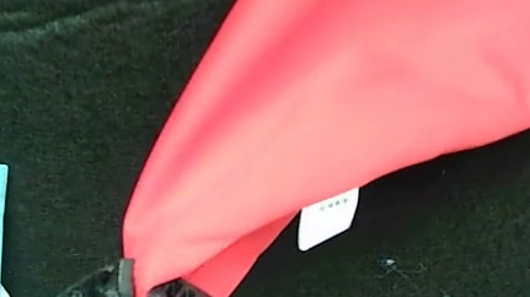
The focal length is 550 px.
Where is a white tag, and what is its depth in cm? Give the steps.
Pixel: (330, 217)
Edges: (298, 233), (357, 203)
Apparent size = √((357 − 298)² + (233 − 203)²) = 66 px
Physical size ≈ 2.3 cm
Distance = focal length × physical size ÷ apparent size = 550 × 2.3 ÷ 66 = 19.2 cm
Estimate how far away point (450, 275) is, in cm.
20.4
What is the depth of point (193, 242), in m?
0.140
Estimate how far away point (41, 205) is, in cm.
19.1
